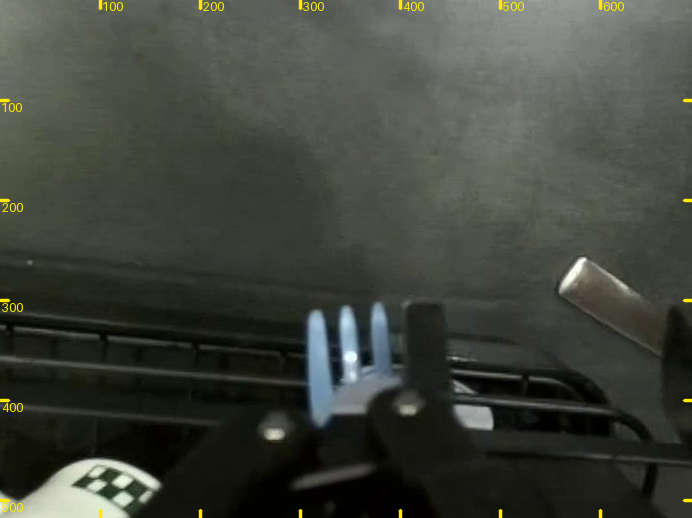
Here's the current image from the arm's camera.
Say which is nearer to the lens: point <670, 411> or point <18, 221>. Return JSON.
{"estimate": "point <670, 411>"}

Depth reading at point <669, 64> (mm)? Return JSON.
{"estimate_mm": 300}

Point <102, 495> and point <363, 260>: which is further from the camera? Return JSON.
{"estimate": "point <363, 260>"}

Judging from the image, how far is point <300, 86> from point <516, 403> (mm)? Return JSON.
{"estimate_mm": 128}

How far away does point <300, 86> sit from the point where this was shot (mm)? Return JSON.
{"estimate_mm": 293}

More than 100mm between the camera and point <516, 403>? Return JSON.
{"estimate": true}

